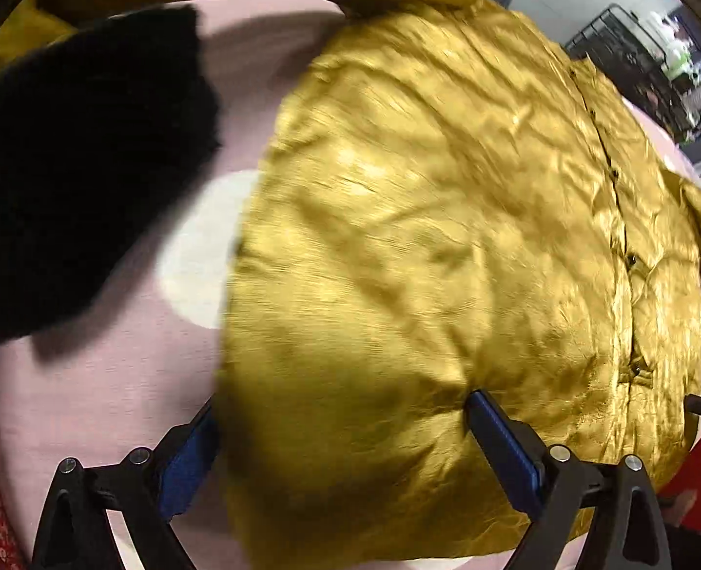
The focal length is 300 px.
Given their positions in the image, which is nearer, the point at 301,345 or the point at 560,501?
the point at 560,501

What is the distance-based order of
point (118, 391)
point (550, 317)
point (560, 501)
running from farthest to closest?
point (550, 317), point (118, 391), point (560, 501)

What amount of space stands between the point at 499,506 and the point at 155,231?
182 mm

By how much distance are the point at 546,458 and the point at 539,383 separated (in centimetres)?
5.0

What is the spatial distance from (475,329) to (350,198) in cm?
6.9

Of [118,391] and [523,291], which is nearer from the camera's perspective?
[118,391]

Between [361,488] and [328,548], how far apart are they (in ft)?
0.103

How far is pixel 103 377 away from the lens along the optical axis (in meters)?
0.081

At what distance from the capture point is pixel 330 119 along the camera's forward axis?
0.394 ft

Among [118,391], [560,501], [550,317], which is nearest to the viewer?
[560,501]

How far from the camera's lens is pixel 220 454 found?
89 mm

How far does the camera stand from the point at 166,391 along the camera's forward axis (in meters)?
0.085

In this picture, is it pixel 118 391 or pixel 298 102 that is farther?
pixel 298 102

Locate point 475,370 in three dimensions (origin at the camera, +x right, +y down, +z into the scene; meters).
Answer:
(0.048, 0.032, 0.105)

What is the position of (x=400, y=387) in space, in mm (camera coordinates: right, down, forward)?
(18, 36, 99)

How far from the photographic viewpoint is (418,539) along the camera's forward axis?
0.086 metres

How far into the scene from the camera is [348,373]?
0.099m

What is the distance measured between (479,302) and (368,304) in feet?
0.146

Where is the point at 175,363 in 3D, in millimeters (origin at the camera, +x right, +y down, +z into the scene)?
(-61, 26, 89)

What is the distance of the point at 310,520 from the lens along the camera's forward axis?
0.276 ft

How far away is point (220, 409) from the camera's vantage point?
91 millimetres

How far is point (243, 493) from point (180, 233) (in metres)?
0.101

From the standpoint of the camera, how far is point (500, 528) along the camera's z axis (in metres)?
0.085
